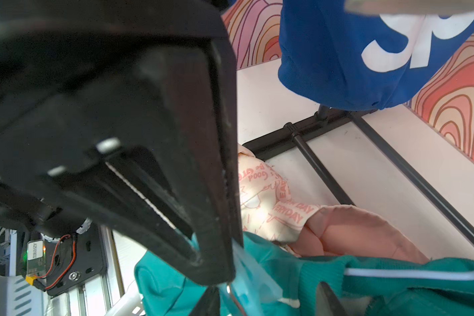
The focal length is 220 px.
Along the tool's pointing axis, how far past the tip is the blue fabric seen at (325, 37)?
9.6 inches.

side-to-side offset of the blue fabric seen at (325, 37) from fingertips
Right 2.6 inches.

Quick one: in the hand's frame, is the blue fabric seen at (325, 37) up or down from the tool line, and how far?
Up 3.8 inches.

